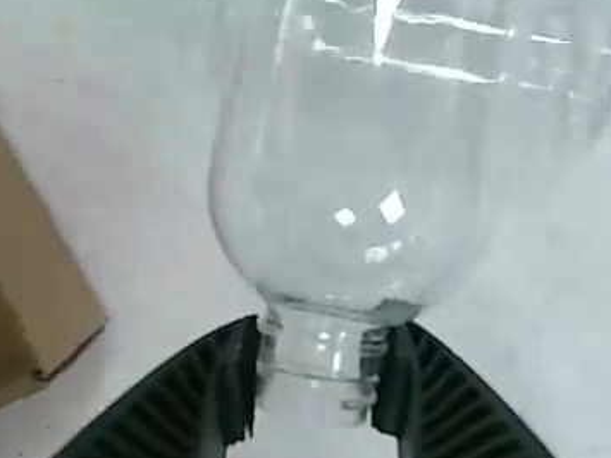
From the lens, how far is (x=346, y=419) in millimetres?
130

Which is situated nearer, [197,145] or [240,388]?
[240,388]

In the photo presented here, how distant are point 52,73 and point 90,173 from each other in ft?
0.108

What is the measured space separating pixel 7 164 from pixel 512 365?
0.174 metres

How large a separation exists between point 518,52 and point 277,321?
0.135m

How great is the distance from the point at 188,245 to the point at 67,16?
80 mm

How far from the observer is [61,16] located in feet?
0.804

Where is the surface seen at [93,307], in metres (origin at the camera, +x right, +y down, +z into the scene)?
(-0.070, 0.026, 0.258)

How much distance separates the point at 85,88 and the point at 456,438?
0.184m

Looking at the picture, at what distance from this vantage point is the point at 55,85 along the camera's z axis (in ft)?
0.819

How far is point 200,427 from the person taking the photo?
10.7 centimetres

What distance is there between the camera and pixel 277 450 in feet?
0.893

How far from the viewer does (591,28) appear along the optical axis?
0.229 m

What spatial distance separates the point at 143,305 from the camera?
0.877ft

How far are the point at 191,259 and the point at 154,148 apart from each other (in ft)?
0.128

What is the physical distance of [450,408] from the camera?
4.40 inches

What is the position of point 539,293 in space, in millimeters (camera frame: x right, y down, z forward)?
(75, 21, 249)

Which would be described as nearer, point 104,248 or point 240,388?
point 240,388

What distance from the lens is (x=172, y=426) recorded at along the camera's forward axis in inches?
4.20

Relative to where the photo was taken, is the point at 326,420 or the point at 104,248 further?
the point at 104,248

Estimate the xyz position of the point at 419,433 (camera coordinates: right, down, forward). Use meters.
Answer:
(0.016, 0.029, 0.109)
